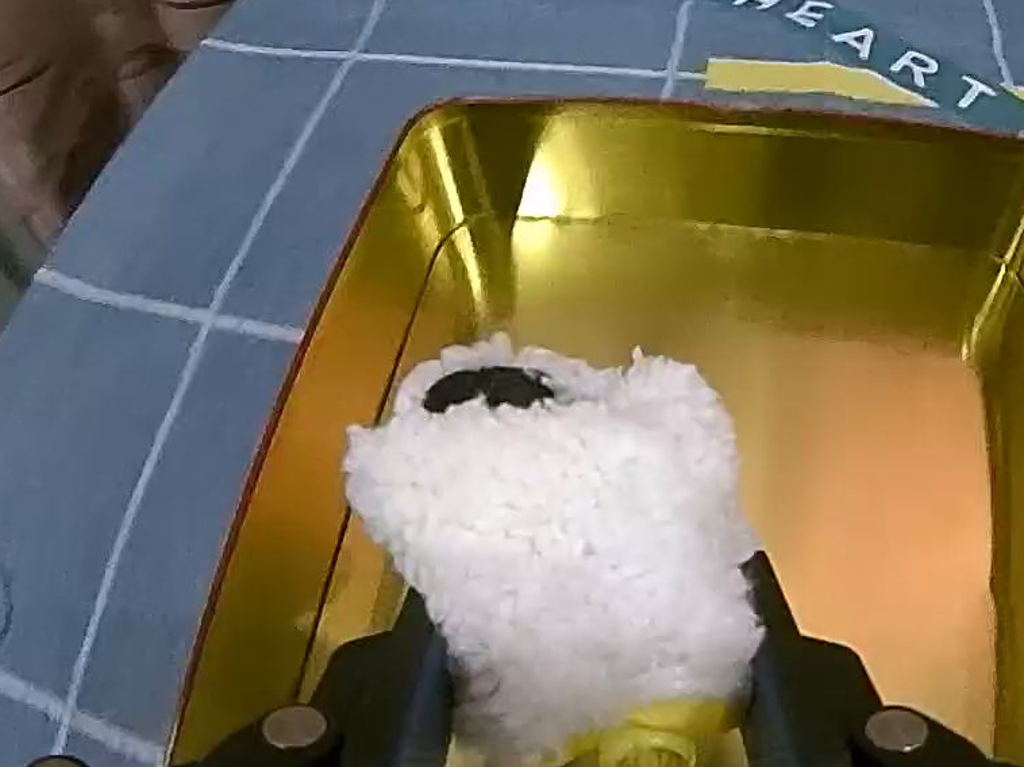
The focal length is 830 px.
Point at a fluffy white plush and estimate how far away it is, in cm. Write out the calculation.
Location: (574, 539)
Edges: (408, 583), (736, 474)
Apparent size = √((736 - 408)² + (583 - 474)²) = 346 px
Actual size ≈ 4.8 cm
Distance from the camera = focal length · actual size / apparent size = 830 · 4.8 / 346 = 11.5 cm
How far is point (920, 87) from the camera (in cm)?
26.9
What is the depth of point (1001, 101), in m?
0.262
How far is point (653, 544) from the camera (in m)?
0.107
